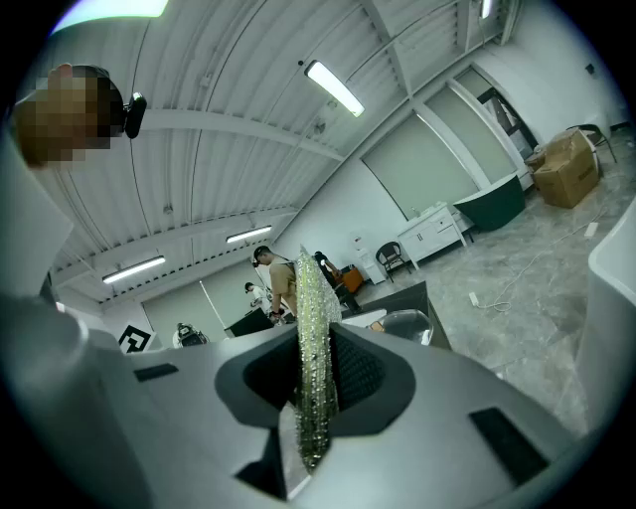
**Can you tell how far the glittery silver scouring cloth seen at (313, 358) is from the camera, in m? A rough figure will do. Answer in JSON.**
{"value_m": 0.08}

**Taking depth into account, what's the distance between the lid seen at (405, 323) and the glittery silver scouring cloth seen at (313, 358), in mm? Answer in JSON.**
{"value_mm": 519}

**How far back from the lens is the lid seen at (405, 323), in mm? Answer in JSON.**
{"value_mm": 450}

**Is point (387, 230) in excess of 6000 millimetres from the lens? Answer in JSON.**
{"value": false}

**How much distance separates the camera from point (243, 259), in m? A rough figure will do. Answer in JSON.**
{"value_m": 4.74}

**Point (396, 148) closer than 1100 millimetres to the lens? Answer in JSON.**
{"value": false}

